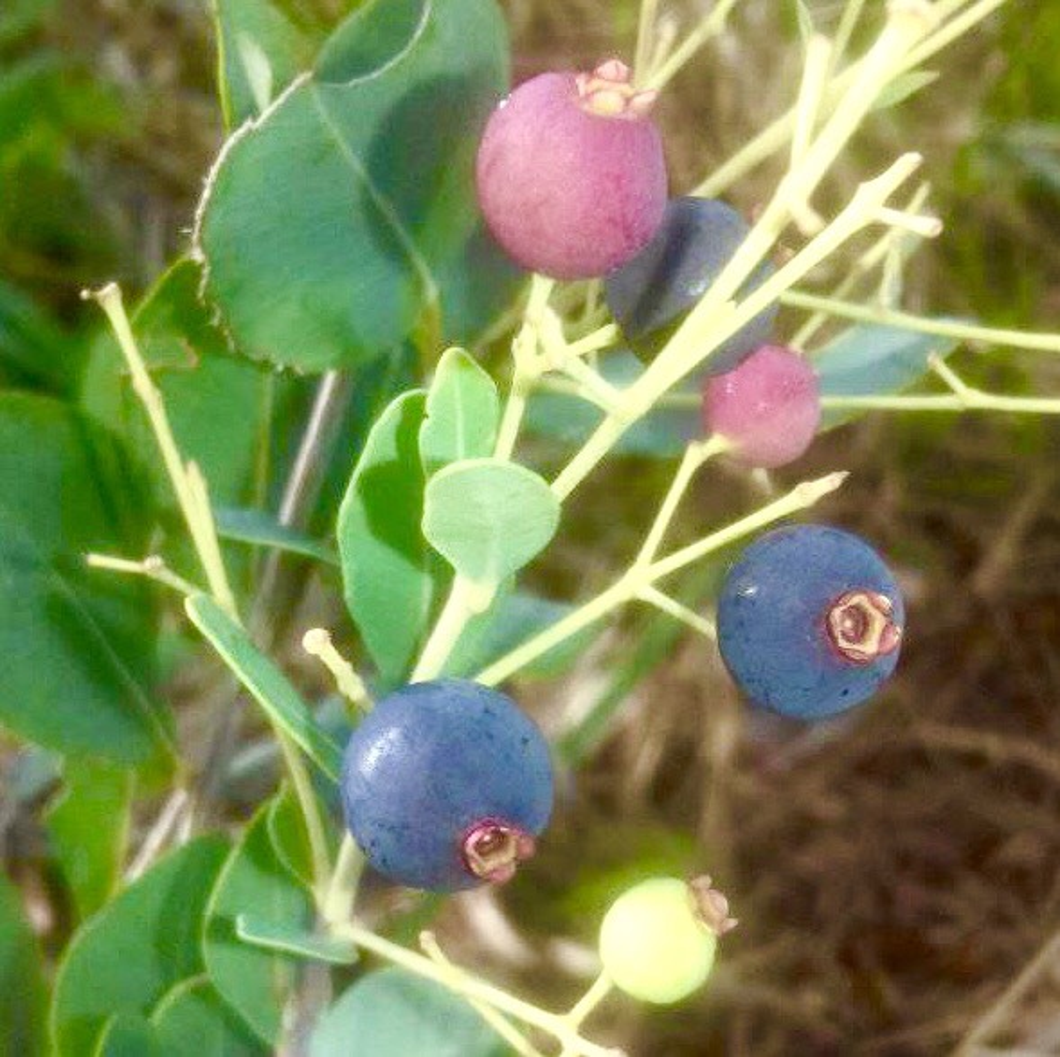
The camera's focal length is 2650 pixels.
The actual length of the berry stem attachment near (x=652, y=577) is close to 0.019 meters.
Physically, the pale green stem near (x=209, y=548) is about 0.029 meters in length.
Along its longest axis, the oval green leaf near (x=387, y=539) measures 0.014 meters.
